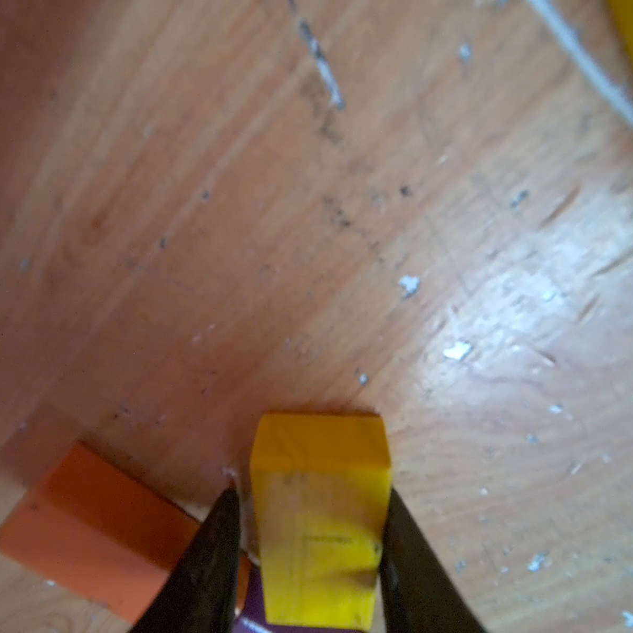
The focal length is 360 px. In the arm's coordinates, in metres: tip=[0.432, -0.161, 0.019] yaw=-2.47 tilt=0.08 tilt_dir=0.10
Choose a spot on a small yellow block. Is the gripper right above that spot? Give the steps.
Small yellow block: pixel (320, 471)
Where the gripper would land: (308, 506)
Offset right in the image ≈ 0.003 m
Offset up in the image ≈ 0.028 m
Image right, in the arm's axes = (cos(yaw), sin(yaw)) = (cos(-2.47), sin(-2.47)) = (-0.783, -0.622)
Image up, in the arm's axes = (-sin(yaw), cos(yaw)) = (0.622, -0.783)
Move = offset right * image right + offset up * image up = 0.003 * (-0.783, -0.622) + 0.028 * (0.622, -0.783) = (0.015, -0.024) m
Target = tip + move = (0.432, -0.161) + (0.015, -0.024) = (0.447, -0.185) m
Length of the move = sqrt(0.015^2 + (-0.024)^2) = 0.028 m
Lined up (within 0.02 m)? 0.028 >= 0.02, so no
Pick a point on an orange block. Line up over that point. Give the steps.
Orange block: pixel (88, 530)
Where the gripper would land: (308, 506)
Offset right in the image ≈ -0.051 m
Offset up in the image ≈ 0.007 m, after correcting for the viewing angle (in raw pixels, the point is below the landing spot)
Image right, in the arm's axes = (cos(yaw), sin(yaw)) = (cos(-2.47), sin(-2.47)) = (-0.783, -0.622)
Image up, in the arm's axes = (-sin(yaw), cos(yaw)) = (0.622, -0.783)
Move = offset right * image right + offset up * image up = -0.051 * (-0.783, -0.622) + 0.007 * (0.622, -0.783) = (0.044, 0.026) m
Target = tip + move = (0.432, -0.161) + (0.044, 0.026) = (0.476, -0.135) m
Length of the move = sqrt(0.044^2 + 0.026^2) = 0.051 m
Lined up to begin with (within 0.02 m)? 0.051 >= 0.02, so no
